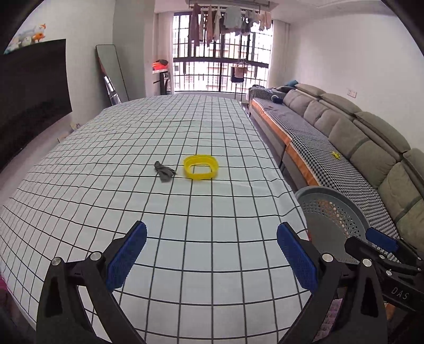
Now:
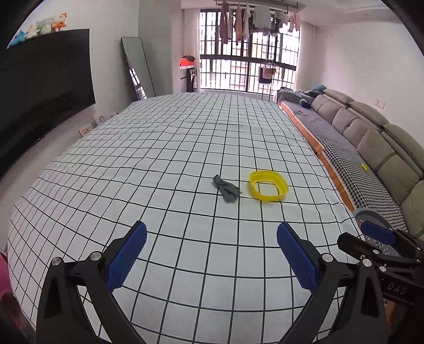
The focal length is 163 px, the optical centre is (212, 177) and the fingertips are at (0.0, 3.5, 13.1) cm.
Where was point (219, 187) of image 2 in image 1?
[158, 171]
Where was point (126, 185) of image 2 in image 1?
[90, 176]
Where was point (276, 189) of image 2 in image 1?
[210, 169]
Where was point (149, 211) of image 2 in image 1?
[103, 193]
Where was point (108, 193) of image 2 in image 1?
[75, 183]
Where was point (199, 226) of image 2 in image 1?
[137, 201]
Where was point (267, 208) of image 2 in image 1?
[197, 185]
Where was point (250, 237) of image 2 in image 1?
[177, 208]
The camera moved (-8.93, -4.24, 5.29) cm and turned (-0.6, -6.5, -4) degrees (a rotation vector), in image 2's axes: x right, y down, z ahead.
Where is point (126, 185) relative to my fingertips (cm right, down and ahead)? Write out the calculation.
Match in image 1: (90, 176)
Lens distortion: too large to triangulate
Estimated depth ≈ 30.1 cm
Right of the camera ≈ -17.6 cm
Down from the camera ≈ 1.6 cm
Offset = (right, down, depth) - fingertips = (-17.6, 1.6, 30.1) - (0.0, 3.5, 13.1) = (-17.6, -1.9, 17.0) cm
Between the fingers? no
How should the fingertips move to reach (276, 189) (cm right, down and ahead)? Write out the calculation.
Match in image 1: (210, 169)
Lens distortion: too large to triangulate
Estimated depth ≈ 30.5 cm
Right of the camera ≈ 12.7 cm
Down from the camera ≈ 2.4 cm
Offset = (right, down, depth) - fingertips = (12.7, 2.4, 30.5) - (0.0, 3.5, 13.1) = (12.7, -1.1, 17.4) cm
Between the fingers? no
